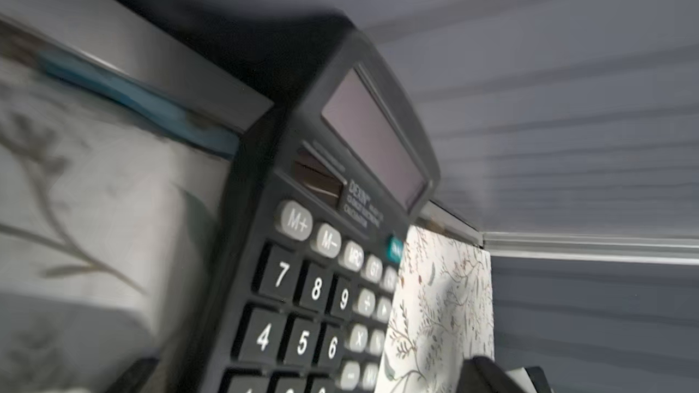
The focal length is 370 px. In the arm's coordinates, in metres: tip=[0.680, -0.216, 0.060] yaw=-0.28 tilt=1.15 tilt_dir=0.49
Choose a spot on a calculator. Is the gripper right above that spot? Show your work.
Calculator: pixel (335, 167)
Where the gripper would land: (259, 366)
Error right in the picture ≈ 0.017 m
Error up in the picture ≈ 0.055 m
Picture right, in the arm's axes = (cos(yaw), sin(yaw)) = (cos(-0.28), sin(-0.28)) = (0.961, -0.276)
Picture up, in the arm's axes = (-sin(yaw), cos(yaw)) = (0.276, 0.961)
Move = error right × picture right + error up × picture up = 0.017 × (0.961, -0.276) + 0.055 × (0.276, 0.961) = (0.032, 0.048) m
New position = tip + move = (0.680, -0.216) + (0.032, 0.048) = (0.712, -0.168) m
Length of the move = √(0.032² + 0.048²) = 0.058 m
Lined up (within 0.02 m)? 0.058 ≥ 0.02, so no
